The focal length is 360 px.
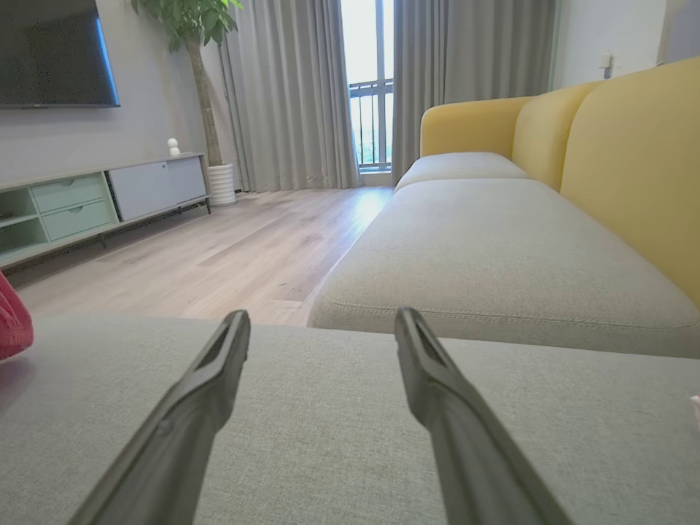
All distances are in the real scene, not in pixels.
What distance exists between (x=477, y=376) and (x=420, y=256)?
34.9 centimetres

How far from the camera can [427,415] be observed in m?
0.081

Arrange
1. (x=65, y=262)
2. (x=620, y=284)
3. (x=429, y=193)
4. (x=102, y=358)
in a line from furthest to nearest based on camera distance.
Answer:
1. (x=65, y=262)
2. (x=429, y=193)
3. (x=620, y=284)
4. (x=102, y=358)

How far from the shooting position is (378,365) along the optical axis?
1.082 ft

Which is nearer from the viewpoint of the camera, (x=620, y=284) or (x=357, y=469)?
(x=357, y=469)

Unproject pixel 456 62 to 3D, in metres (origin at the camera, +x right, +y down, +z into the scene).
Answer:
(0.880, -1.660, 3.183)

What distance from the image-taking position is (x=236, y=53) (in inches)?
141.02

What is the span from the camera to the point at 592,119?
3.692 ft

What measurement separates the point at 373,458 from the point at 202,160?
10.190ft

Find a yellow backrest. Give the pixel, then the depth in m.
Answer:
[674,181], 0.651 m

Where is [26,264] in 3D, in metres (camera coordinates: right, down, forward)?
(-1.985, 0.003, 2.006)

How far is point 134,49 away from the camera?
2643 millimetres

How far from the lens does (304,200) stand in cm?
321.3

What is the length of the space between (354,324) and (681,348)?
41.1 centimetres

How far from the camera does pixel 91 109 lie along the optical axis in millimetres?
2304

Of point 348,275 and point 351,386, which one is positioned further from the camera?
point 348,275

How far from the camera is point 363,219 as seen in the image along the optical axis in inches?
96.28

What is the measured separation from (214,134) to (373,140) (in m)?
1.525
